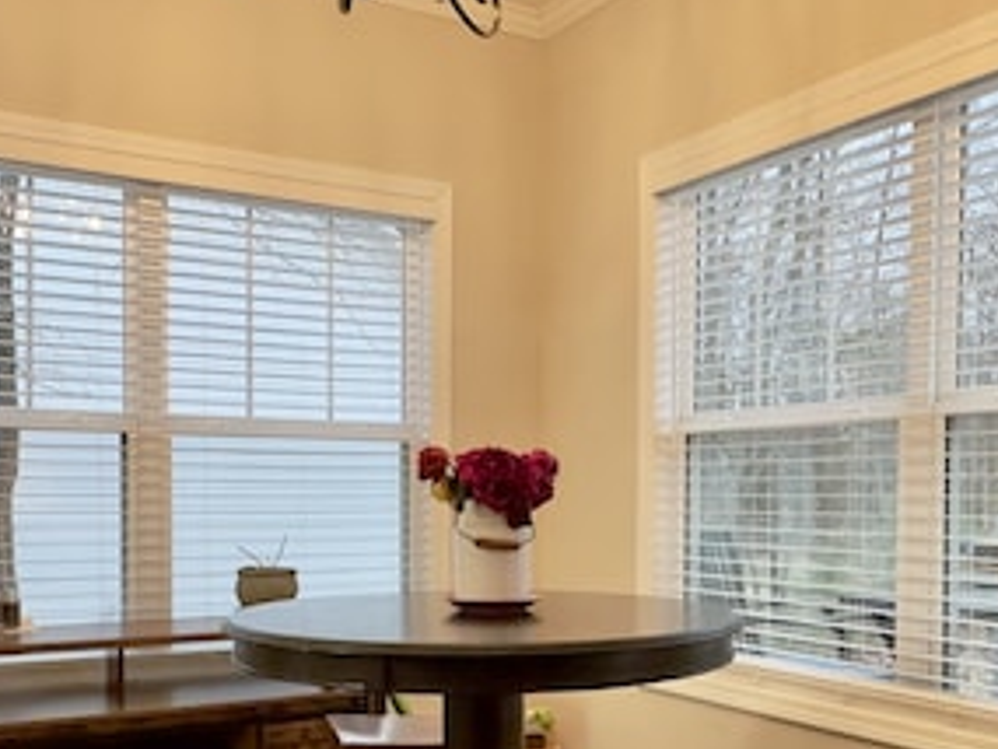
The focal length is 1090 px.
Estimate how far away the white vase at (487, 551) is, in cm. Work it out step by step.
Edges: (478, 504), (478, 613)
Actual size ≈ 19.1 cm
Size in pixels = 613 − 504 = 109 px
Distance from the camera = focal length × actual size / size in pixels = 1090 × 19.1 / 109 = 191.0 cm
